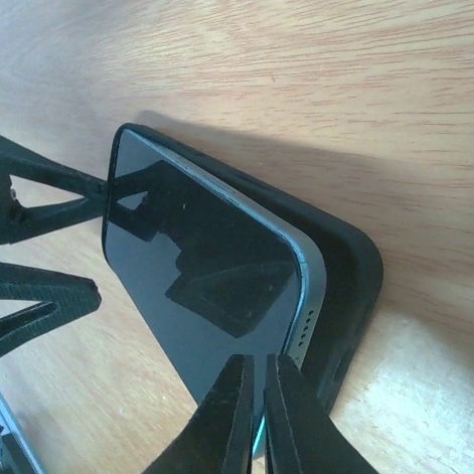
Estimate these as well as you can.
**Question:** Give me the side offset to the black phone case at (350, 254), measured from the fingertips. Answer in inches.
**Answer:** right: 1.0

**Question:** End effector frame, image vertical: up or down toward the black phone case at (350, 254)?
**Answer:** up

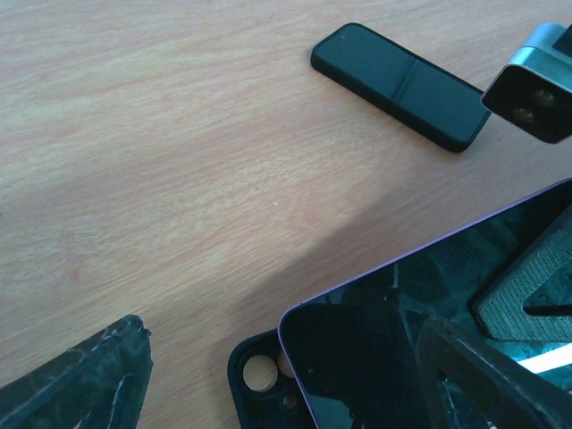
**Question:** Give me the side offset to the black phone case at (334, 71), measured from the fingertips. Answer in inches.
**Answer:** right: 1.5

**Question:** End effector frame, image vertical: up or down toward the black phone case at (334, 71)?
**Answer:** up

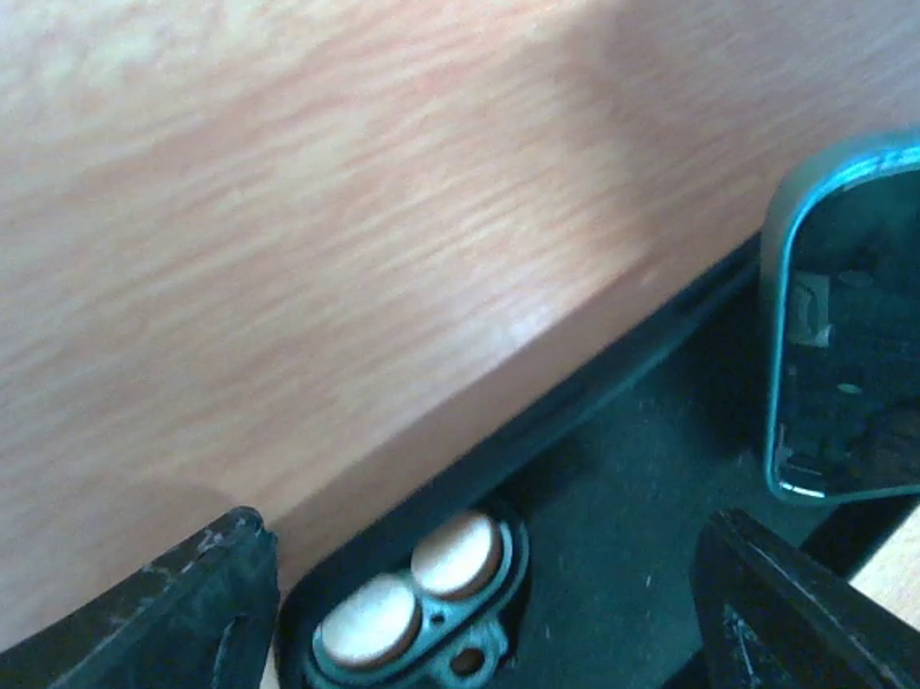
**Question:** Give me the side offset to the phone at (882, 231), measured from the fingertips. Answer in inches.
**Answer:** right: 2.2

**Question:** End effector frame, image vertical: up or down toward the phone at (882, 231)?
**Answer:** up

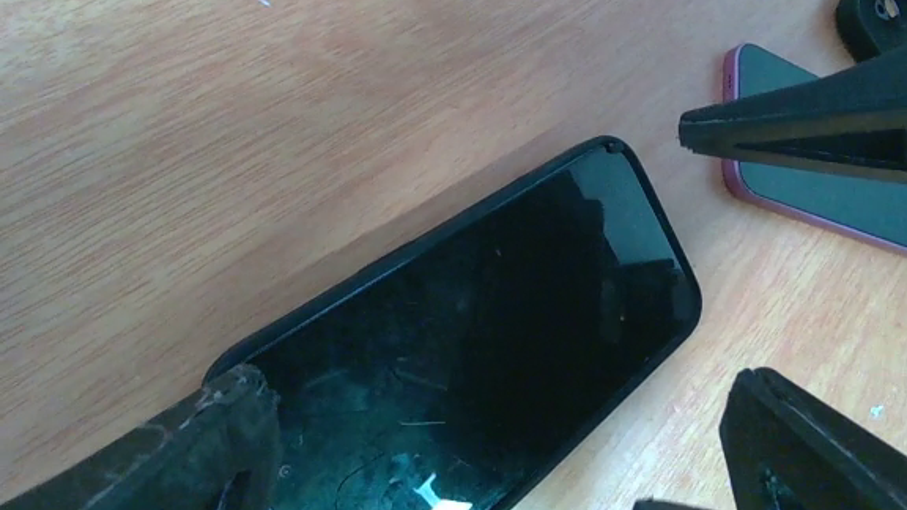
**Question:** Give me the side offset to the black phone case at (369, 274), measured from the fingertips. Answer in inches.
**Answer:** left: 1.4

